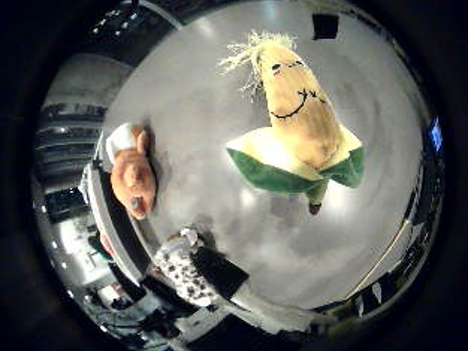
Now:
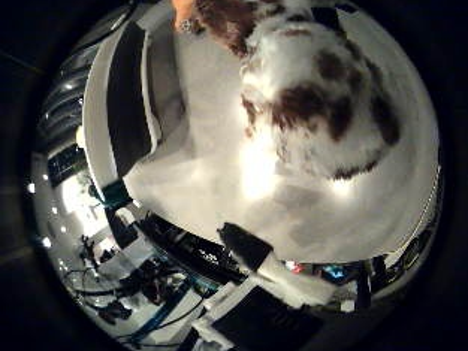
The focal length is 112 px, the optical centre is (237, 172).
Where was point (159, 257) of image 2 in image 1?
[165, 307]
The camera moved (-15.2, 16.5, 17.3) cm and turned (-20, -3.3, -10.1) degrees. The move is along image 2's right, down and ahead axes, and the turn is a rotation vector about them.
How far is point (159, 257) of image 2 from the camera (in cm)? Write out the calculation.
Same point in image 1: (165, 307)
Lens distortion: too large to triangulate
Estimated depth ~ 36.5 cm
